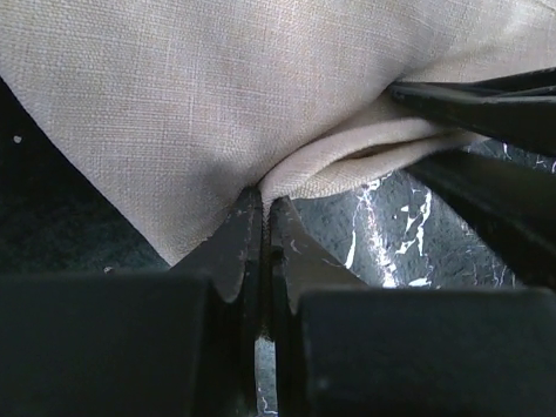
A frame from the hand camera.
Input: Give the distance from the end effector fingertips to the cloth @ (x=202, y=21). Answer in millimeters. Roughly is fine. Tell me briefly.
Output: My estimate: 60 millimeters.
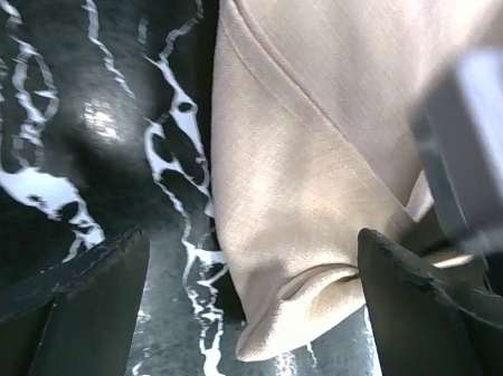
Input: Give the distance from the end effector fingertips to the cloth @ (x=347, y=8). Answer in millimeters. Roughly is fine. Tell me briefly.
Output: My estimate: 130 millimeters.
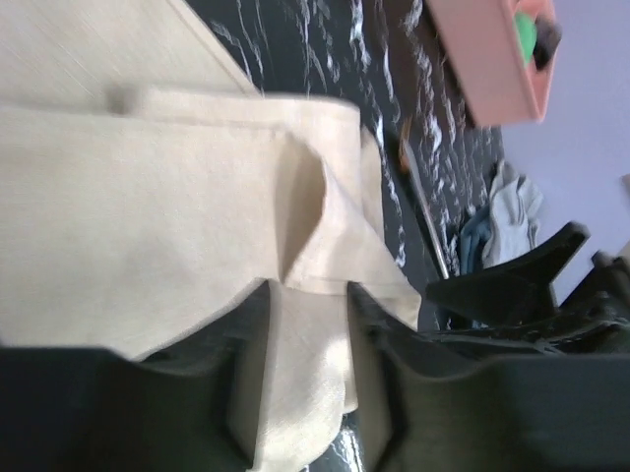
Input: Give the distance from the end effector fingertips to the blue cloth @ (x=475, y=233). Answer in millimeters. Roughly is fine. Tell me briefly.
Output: My estimate: 401 millimeters.
